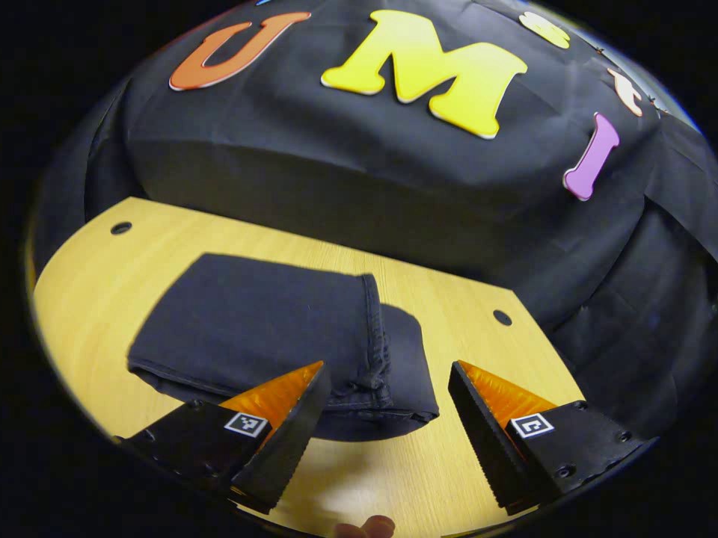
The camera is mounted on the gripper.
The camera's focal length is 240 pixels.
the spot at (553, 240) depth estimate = 0.485 meters
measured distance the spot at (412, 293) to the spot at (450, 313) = 0.089 meters
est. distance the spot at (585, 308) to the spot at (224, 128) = 1.262 meters
